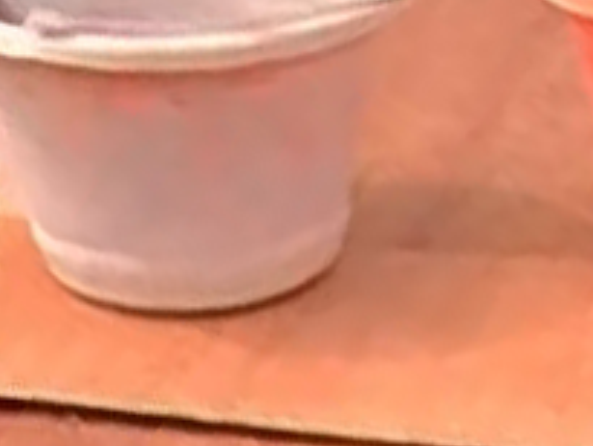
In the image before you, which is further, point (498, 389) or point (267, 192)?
point (267, 192)

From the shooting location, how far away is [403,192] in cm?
124.4

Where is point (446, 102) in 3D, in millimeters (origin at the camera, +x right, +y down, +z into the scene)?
(107, -85, 1392)

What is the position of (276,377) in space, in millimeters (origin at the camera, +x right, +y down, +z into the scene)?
(-10, 79, 990)

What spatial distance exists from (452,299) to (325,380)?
0.379ft

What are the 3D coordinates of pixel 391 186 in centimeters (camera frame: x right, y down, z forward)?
(6.1, -2.3, 125.0)

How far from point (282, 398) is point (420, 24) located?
566 millimetres

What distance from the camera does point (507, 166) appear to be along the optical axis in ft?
4.16

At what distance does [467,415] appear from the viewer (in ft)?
3.05

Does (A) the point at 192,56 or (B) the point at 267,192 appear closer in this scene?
(A) the point at 192,56

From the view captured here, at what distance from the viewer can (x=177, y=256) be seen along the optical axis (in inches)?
40.72

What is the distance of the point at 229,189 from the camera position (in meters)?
1.05

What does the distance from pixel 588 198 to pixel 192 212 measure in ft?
0.94

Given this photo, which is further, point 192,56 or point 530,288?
point 530,288

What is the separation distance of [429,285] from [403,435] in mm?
173

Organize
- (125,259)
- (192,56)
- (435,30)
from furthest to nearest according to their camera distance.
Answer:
(435,30) > (125,259) > (192,56)

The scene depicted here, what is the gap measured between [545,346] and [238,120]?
0.20 meters

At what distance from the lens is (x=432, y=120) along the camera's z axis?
1341 mm

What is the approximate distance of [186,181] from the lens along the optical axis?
3.375ft

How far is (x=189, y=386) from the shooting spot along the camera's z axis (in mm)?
994

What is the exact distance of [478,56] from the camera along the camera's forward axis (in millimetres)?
1437

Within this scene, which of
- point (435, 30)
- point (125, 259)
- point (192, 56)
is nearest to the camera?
point (192, 56)

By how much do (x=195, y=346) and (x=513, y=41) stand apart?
49.3 cm
